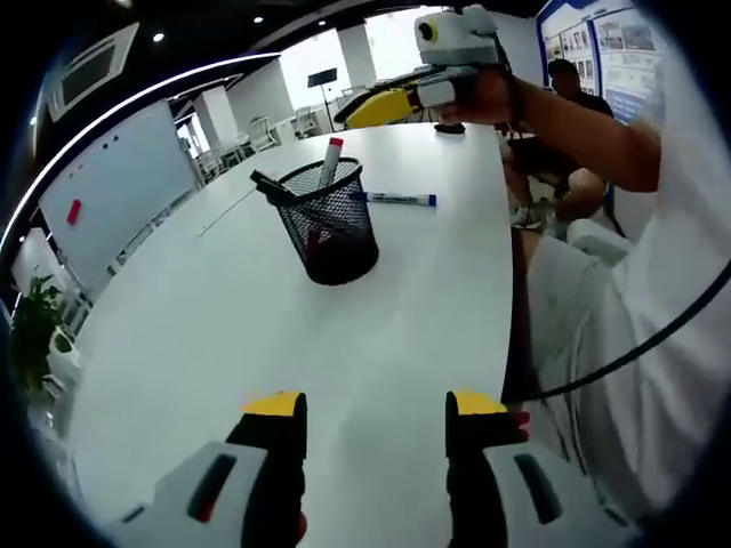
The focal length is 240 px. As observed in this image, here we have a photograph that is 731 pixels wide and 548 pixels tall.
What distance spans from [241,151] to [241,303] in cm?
425.0

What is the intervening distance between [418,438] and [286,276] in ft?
0.69

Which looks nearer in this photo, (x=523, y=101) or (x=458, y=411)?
(x=458, y=411)

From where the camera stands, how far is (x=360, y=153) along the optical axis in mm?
541

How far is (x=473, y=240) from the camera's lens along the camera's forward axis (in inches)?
9.47

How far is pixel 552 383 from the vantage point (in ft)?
0.78

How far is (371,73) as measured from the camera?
3465 mm

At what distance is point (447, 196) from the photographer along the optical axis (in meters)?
0.31

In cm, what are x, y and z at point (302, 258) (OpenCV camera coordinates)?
(-7.1, -1.9, 23.0)

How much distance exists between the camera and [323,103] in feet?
12.88

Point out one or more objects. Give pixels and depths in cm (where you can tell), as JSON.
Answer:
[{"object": "white bench", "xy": [229, 331], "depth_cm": 21.7}, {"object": "black wire-mesh pen holder", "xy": [329, 223]}]

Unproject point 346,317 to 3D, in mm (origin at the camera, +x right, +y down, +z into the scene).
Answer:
(-24, 34, 204)

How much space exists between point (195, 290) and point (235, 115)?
21.587ft

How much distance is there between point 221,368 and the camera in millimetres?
186

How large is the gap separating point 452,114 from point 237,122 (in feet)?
21.84

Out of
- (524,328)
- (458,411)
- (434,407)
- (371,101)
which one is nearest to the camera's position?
(458,411)

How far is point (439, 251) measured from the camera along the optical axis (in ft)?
0.78
